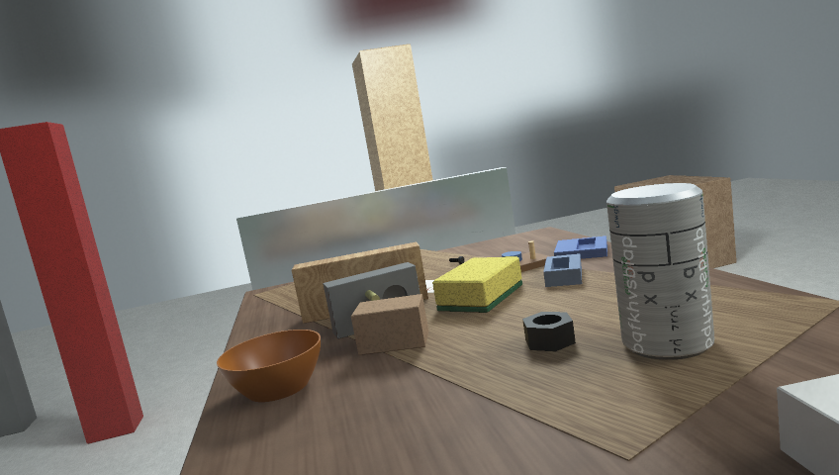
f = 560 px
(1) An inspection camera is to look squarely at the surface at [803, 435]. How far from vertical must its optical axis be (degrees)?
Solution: 90
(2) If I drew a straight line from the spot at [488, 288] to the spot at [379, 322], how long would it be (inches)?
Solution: 5.2
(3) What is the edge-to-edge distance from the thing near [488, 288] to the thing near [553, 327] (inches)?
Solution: 3.6
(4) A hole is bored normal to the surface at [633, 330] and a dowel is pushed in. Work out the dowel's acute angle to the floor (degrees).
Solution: 0
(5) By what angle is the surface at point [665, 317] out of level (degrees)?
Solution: 90
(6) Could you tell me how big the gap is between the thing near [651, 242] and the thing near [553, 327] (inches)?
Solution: 1.5
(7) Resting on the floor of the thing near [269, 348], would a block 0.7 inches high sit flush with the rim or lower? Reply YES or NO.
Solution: YES
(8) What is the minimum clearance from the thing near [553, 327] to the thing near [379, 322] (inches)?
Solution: 3.6
